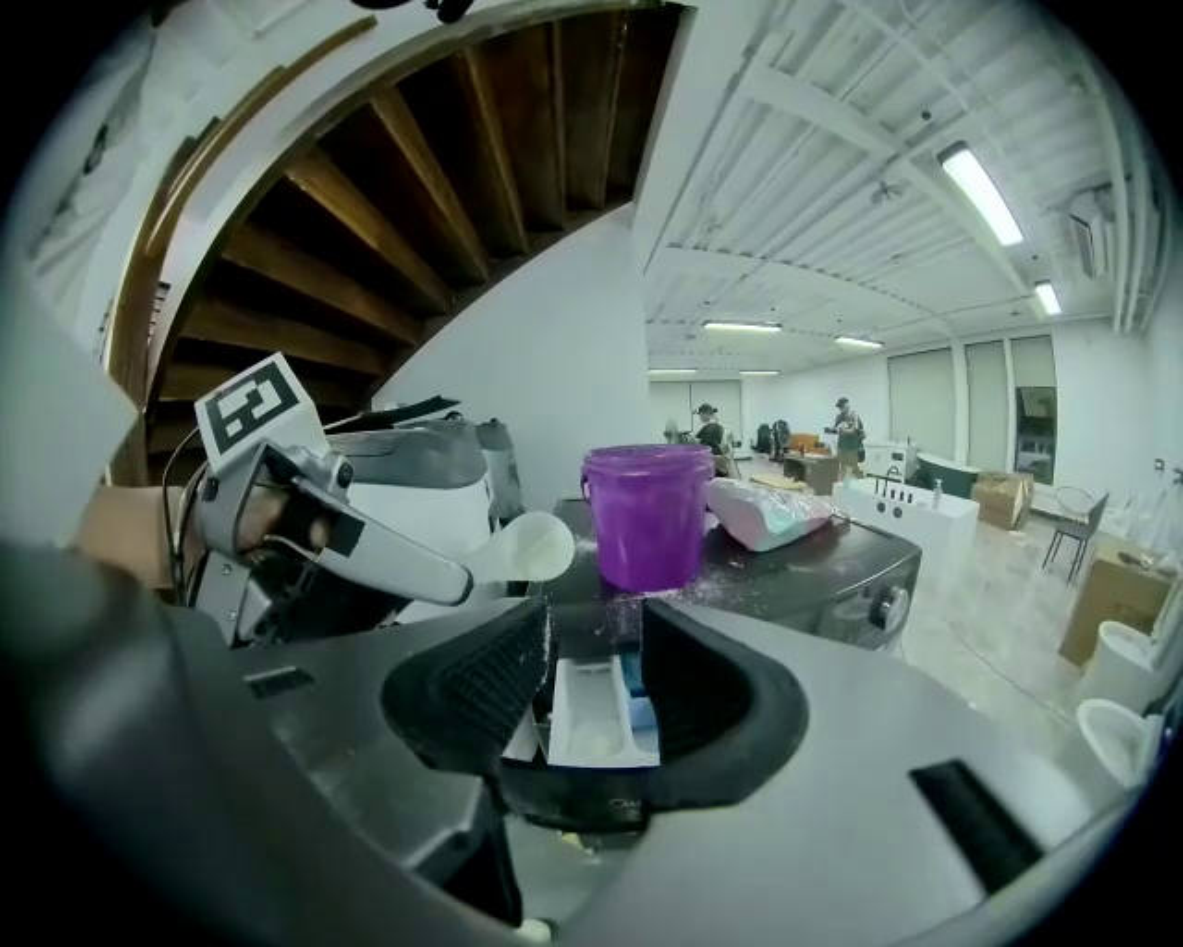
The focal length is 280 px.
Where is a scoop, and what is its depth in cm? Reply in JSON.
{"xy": [536, 548], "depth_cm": 17.4}
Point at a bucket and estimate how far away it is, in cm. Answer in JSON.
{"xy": [647, 494], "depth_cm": 29.1}
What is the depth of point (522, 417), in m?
1.616
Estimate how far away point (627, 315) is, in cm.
160.6
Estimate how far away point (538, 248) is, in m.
1.410
